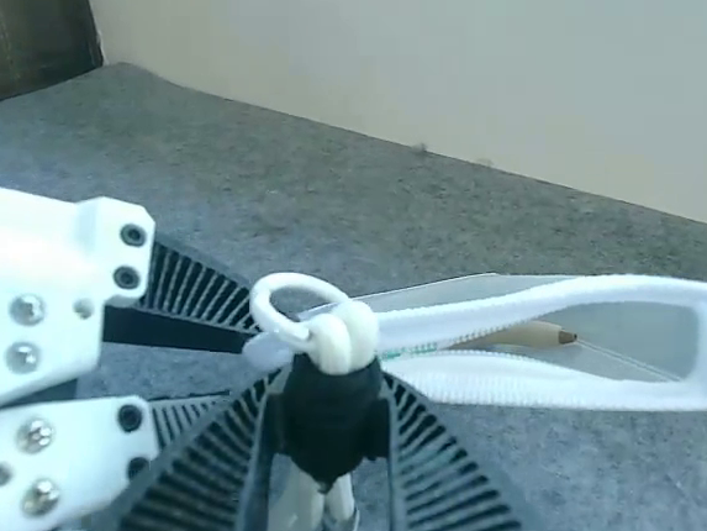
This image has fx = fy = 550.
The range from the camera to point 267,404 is 112 millimeters.
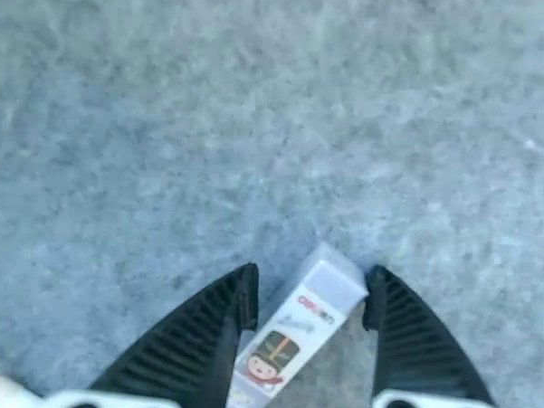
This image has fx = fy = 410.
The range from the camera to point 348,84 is 109 millimeters.
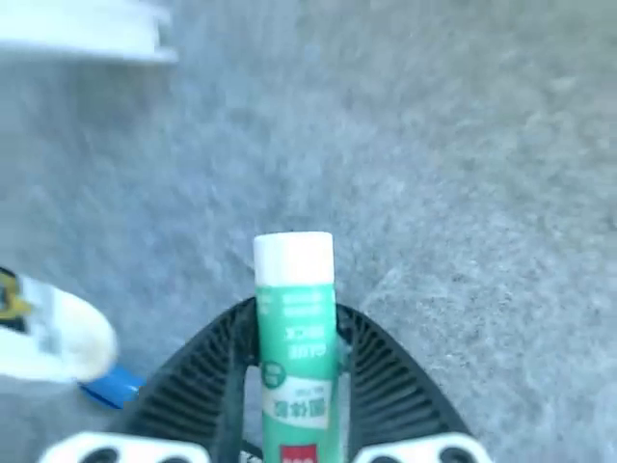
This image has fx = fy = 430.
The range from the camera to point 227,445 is 81 millimeters.
